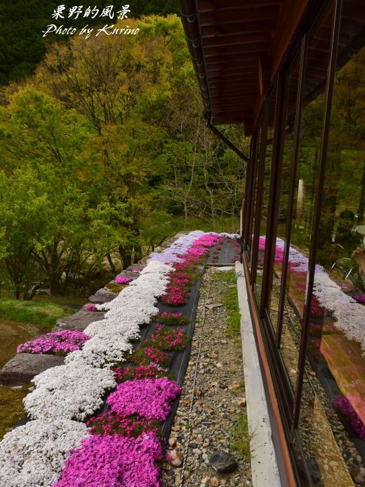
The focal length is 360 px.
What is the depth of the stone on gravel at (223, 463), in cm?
347.5
